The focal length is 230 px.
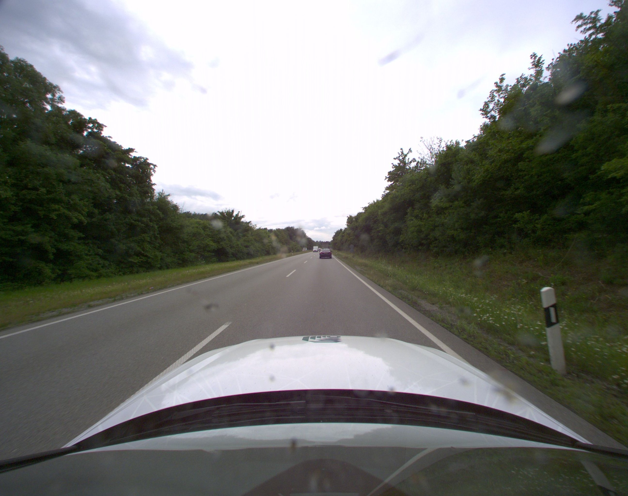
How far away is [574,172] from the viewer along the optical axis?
7.04 metres

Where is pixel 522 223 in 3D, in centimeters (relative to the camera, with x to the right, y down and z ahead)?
(901, -103, 1038)

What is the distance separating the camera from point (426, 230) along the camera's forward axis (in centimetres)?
1538

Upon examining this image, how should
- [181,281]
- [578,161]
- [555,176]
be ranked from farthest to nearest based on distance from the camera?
1. [181,281]
2. [555,176]
3. [578,161]

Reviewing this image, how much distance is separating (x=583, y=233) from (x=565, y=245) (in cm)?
97

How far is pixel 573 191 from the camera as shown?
7.91 meters

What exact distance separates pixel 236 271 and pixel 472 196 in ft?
48.2

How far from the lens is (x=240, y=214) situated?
2230 inches

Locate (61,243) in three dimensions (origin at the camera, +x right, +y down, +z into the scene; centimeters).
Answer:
(-1662, -19, 1518)

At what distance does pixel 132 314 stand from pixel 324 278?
789 cm

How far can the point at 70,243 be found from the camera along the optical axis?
15.3 m

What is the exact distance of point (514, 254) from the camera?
9.60 metres

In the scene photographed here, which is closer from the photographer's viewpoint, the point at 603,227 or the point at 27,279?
the point at 603,227

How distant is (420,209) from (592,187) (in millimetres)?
11903

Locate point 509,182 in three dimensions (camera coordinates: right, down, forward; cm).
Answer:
(838, -278, 1032)

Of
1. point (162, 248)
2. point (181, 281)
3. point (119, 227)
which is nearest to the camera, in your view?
point (181, 281)

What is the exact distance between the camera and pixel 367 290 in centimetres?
833

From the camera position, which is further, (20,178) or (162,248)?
(162,248)

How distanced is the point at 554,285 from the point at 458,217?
5.90m

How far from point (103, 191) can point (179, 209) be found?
10.8 meters

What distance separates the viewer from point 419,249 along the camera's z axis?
60.8 feet

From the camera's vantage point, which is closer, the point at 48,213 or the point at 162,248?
the point at 48,213

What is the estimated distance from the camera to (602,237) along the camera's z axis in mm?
6843
